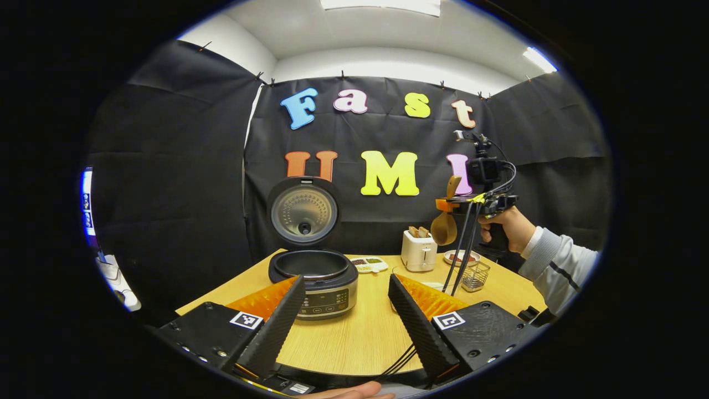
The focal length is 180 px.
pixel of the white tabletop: not in this picture
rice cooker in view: yep
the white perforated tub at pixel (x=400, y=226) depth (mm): no white perforated tub in this image
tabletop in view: yep
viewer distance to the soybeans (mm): no soybeans visible
